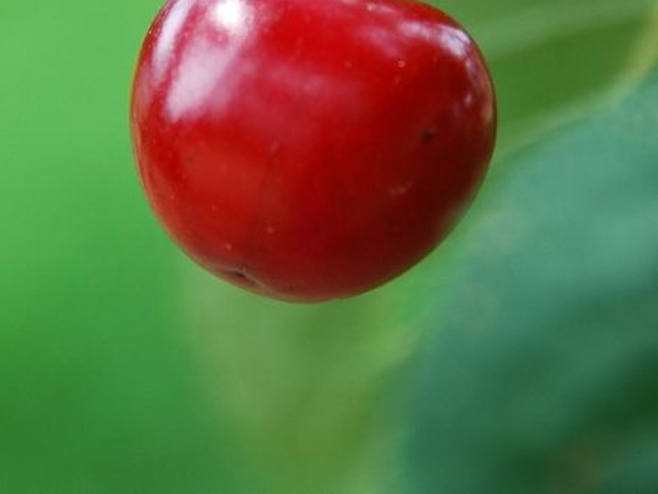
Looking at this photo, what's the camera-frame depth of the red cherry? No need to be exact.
14 centimeters
